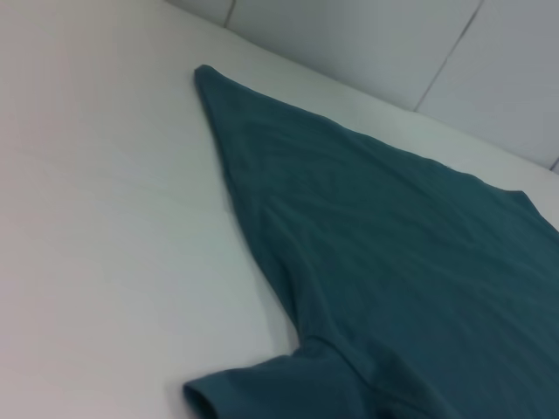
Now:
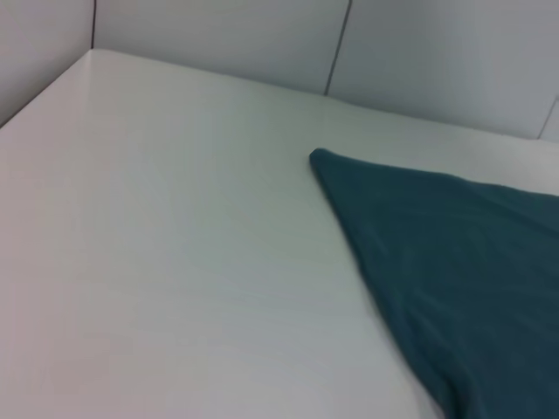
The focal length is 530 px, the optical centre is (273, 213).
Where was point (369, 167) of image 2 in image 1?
[253, 94]
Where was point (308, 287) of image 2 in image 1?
[167, 177]
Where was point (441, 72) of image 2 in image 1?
[338, 27]
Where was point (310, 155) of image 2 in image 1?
[195, 70]
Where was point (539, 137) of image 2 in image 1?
[415, 110]
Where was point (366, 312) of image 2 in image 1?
[221, 208]
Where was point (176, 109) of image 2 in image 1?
out of view
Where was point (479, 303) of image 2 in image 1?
[328, 219]
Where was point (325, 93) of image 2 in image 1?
[224, 25]
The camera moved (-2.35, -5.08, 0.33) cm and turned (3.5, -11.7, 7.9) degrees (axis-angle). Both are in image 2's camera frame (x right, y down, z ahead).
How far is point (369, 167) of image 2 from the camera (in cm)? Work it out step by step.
In image 1: (253, 94)
Lens distortion: small
Corrected for the turn = (253, 94) rotated by (-3.5, 11.7, -7.9) degrees = (347, 123)
Parallax in y = 123 - 167 = -44 px
Pixels from centre = 123 - 213 = -90 px
Depth = (focal length · move down - pixels from centre · move ahead) / parallax = (530 · (-5.08) - (-90) · 0.33) / (-44) = (-2692.4 - (-29.7)) / (-44) = -2662.7 / (-44) = 60.5 cm
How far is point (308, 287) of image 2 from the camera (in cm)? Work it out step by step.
In image 1: (167, 177)
Lens distortion: small
Corrected for the turn = (167, 177) rotated by (-3.5, 11.7, -7.9) degrees = (275, 217)
Parallax in y = 217 - 287 = -70 px
Pixels from centre = 217 - 213 = 4 px
Depth = (focal length · move down - pixels from centre · move ahead) / parallax = (530 · (-5.08) - 4 · 0.33) / (-70) = (-2692.4 - 1.32) / (-70) = -2693.72 / (-70) = 38.5 cm
